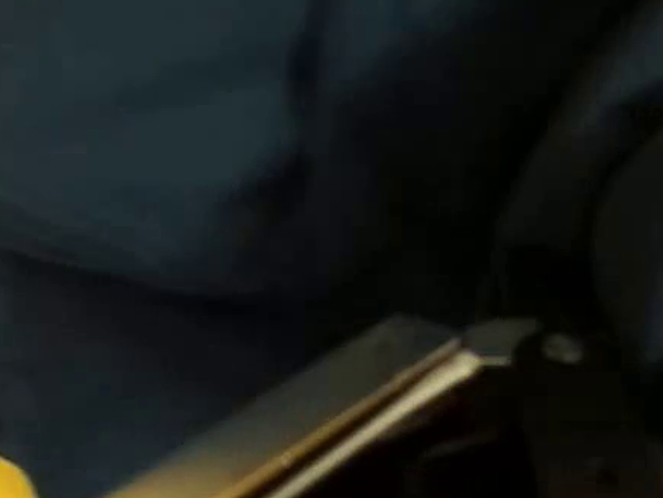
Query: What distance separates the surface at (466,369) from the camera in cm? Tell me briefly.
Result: The surface at (466,369) is at a depth of 12.2 centimetres.
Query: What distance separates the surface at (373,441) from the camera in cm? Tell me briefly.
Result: The surface at (373,441) is at a depth of 11.1 centimetres.
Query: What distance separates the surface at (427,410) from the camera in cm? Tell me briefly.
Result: The surface at (427,410) is at a depth of 11.6 centimetres.
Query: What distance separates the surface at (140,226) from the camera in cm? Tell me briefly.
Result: The surface at (140,226) is at a depth of 18.8 centimetres.
